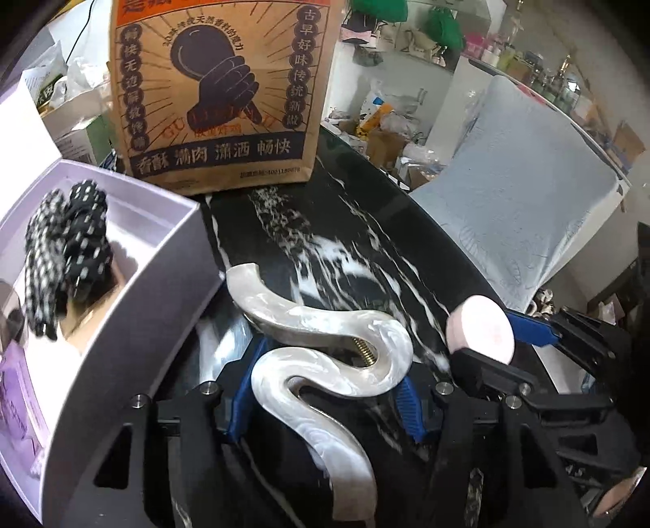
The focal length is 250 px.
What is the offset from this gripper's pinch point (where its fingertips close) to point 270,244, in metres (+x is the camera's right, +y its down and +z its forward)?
(-0.036, -0.056, 0.035)

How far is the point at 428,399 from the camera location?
0.236 ft

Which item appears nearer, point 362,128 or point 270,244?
point 270,244

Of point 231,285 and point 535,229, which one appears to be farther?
point 535,229

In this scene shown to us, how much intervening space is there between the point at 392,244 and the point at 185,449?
0.584ft

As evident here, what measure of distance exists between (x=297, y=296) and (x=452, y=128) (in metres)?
1.548

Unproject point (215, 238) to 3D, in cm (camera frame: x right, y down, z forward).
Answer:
(-7.5, -2.5, 16.1)

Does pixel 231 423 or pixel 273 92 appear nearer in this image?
pixel 231 423

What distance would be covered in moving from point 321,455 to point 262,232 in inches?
5.63

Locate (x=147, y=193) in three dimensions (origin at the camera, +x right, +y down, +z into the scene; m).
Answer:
(-0.094, -0.044, 0.104)

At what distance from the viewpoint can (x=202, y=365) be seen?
114mm

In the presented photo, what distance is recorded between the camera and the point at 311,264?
0.162 meters

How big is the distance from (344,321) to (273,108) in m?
0.148

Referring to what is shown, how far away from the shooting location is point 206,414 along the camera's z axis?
0.062m

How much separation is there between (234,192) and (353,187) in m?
0.106

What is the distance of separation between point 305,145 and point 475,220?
21.87 inches

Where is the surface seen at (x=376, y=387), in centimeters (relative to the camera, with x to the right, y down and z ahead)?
(2.0, 4.2, 8.6)

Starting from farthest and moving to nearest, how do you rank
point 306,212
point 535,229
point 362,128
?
point 362,128, point 535,229, point 306,212

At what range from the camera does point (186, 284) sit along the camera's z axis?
10.7cm

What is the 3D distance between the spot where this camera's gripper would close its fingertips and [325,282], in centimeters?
3.9

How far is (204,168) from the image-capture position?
16.2 cm

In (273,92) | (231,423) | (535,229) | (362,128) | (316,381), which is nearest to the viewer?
(231,423)

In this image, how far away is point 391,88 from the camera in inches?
61.41

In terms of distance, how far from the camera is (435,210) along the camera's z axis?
61.8 centimetres

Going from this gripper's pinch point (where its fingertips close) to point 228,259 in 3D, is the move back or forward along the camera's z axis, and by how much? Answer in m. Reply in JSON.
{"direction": "forward", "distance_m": 0.023}

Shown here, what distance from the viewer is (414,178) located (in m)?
1.291

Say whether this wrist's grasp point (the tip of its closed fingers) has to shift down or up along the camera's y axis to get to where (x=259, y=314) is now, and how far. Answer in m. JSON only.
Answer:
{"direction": "up", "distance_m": 0.018}
